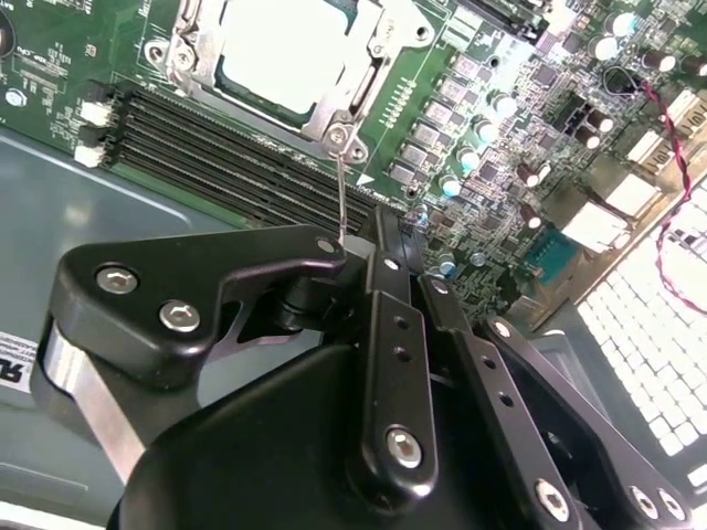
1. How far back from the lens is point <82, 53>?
18.1 cm.
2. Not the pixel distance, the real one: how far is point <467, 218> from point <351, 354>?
14.7 cm.
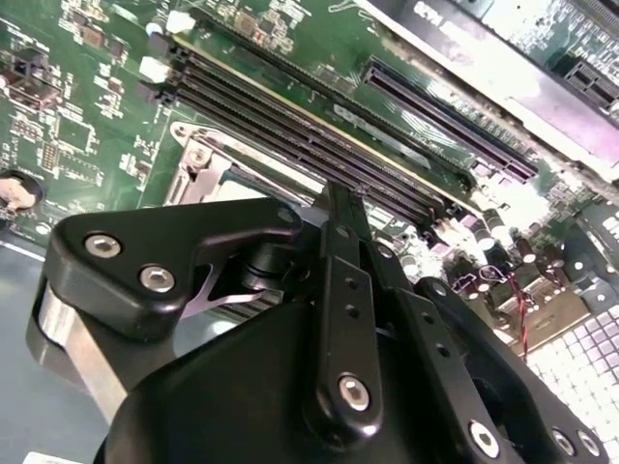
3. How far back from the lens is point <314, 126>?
17.0 cm.
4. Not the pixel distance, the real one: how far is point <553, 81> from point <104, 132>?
18.1 cm.
